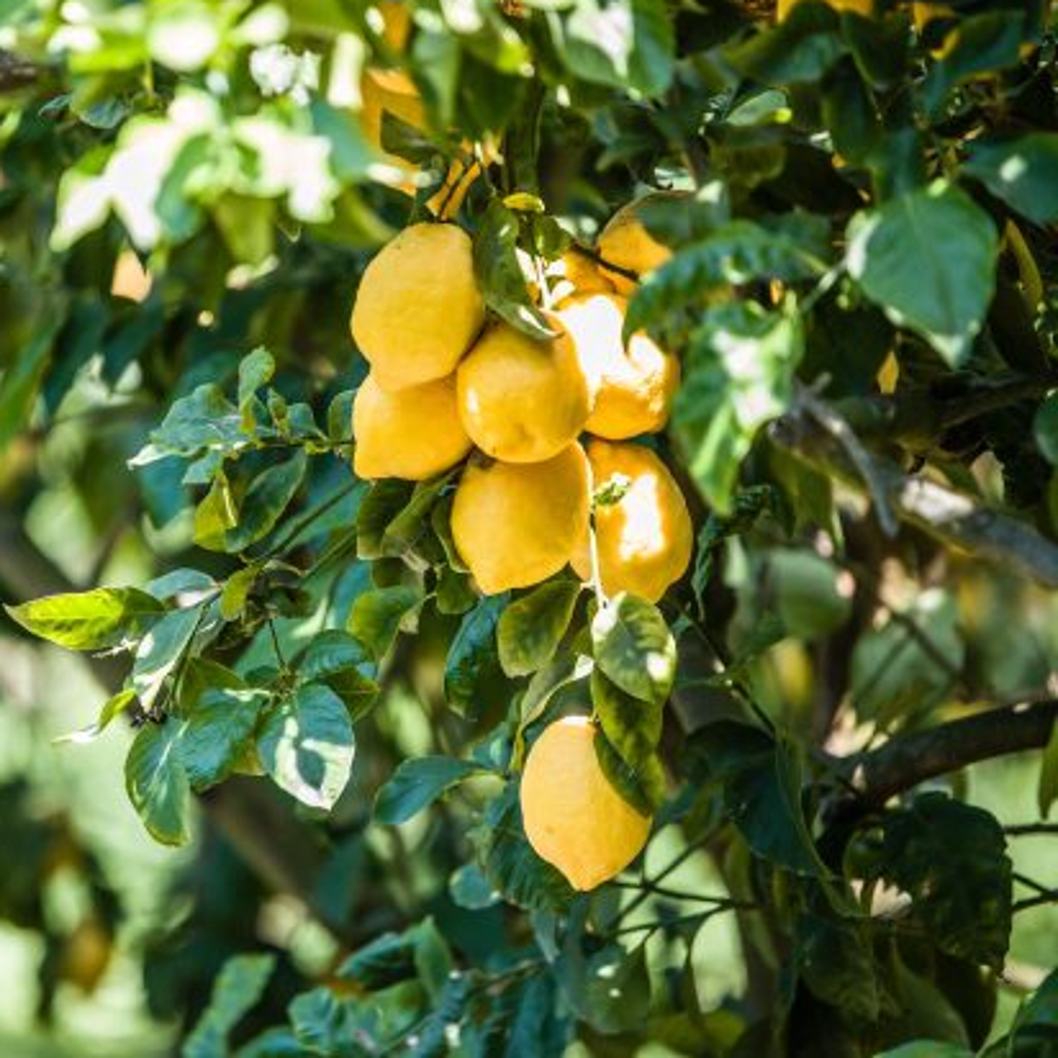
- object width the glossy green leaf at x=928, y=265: 0.07 meters.
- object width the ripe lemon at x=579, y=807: 0.06 meters.
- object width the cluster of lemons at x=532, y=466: 0.17 meters.
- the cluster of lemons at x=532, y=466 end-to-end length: 0.36 meters.
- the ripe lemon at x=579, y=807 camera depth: 1.93 meters.
